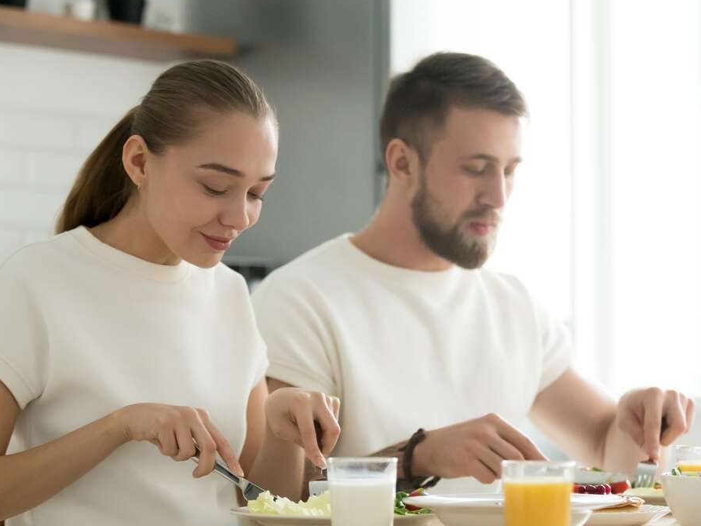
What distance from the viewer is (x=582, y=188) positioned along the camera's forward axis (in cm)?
339

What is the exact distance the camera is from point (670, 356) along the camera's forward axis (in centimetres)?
328

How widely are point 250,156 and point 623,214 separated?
1.81 m

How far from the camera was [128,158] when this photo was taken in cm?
180

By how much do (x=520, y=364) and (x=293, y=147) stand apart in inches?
65.3

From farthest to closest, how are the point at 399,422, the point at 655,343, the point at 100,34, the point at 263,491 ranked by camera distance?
the point at 100,34 → the point at 655,343 → the point at 399,422 → the point at 263,491

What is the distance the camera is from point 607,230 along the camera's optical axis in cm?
336

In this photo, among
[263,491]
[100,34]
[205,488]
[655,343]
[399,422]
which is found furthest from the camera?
[100,34]

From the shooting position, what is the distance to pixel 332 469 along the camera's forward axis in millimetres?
1312

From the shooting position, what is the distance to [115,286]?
6.07ft

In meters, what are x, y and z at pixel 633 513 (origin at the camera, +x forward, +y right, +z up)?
(1.46, 0.33, -0.29)

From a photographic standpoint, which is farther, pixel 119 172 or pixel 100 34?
pixel 100 34

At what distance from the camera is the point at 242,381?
6.39 feet

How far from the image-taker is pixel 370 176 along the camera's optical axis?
12.0 ft

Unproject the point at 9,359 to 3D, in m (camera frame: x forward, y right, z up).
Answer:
(1.70, -0.45, -0.13)

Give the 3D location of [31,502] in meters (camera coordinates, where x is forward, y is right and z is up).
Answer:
(1.67, -0.41, -0.31)

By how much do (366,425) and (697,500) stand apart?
2.87 feet

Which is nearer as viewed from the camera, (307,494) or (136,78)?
(307,494)

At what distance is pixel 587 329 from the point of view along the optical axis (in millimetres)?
3374

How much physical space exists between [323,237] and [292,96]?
48cm

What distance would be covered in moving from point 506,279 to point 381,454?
0.62m

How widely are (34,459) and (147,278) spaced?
0.34m

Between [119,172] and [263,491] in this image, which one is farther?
[119,172]
